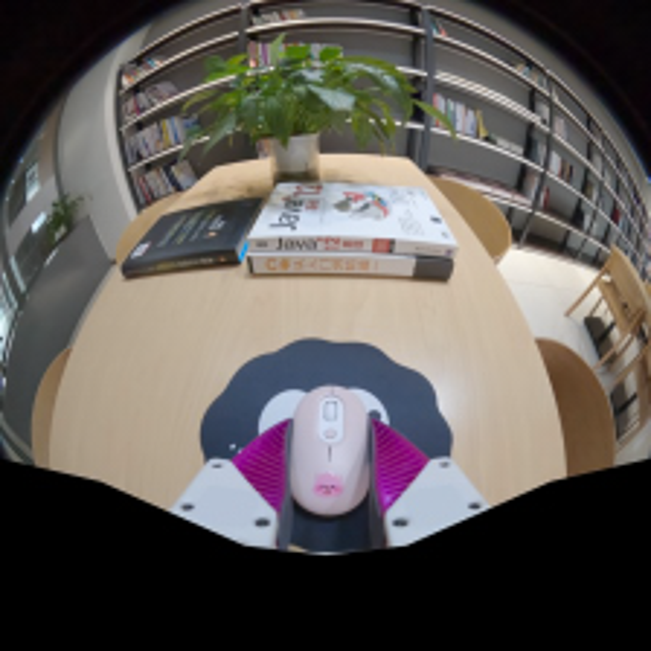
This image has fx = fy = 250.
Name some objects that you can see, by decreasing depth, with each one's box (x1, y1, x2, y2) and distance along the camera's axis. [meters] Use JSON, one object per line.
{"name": "wooden chair", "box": [116, 192, 183, 264], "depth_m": 0.562}
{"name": "wooden chair", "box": [430, 177, 512, 262], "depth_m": 0.540}
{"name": "black book", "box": [122, 198, 262, 279], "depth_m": 0.348}
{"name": "white Java book", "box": [247, 183, 459, 259], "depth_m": 0.323}
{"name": "black mouse pad", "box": [201, 340, 453, 552], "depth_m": 0.204}

